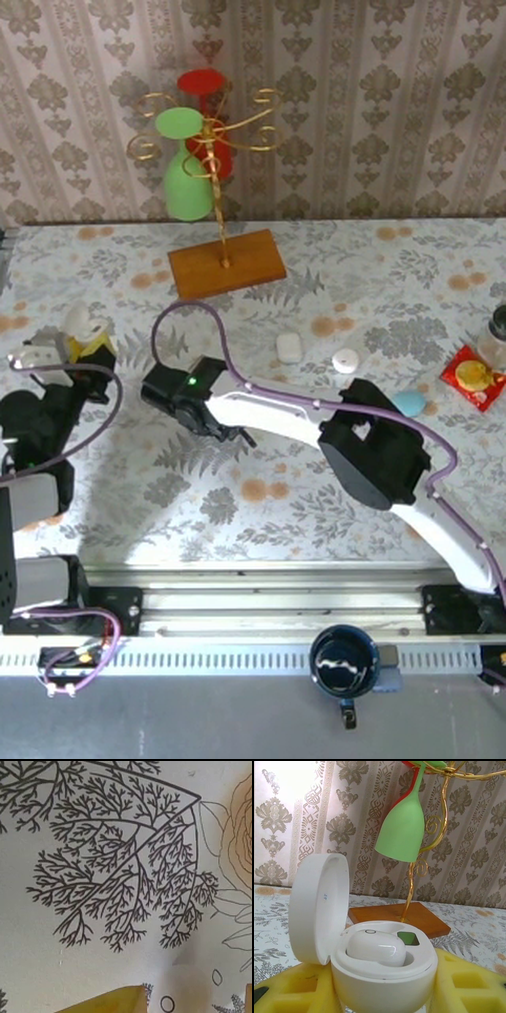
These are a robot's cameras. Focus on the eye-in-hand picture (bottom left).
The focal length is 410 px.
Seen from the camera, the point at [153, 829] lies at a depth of 10.0cm.
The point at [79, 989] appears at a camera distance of 10.2cm.
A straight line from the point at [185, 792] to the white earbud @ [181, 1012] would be 5.5cm long.
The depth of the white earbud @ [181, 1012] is 10.3cm.
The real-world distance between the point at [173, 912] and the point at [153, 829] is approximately 2.3cm.
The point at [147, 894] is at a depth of 10.3cm.
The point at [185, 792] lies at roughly 10.1cm from the camera.
